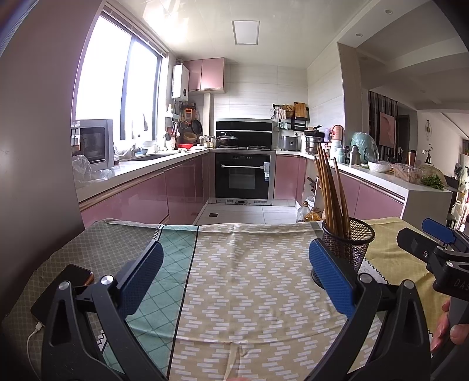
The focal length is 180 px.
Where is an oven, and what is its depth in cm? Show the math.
Location: (245, 173)
Opposite edges: (215, 175), (273, 178)
Size in pixels = sqrt((273 - 215)^2 + (178 - 175)^2) = 58 px
Physical size: about 80.4 cm
Distance = focal length * physical size / size in pixels = 180 * 80.4 / 58 = 249.5 cm
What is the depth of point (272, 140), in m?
2.74
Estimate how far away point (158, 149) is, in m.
2.15
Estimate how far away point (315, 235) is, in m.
0.38
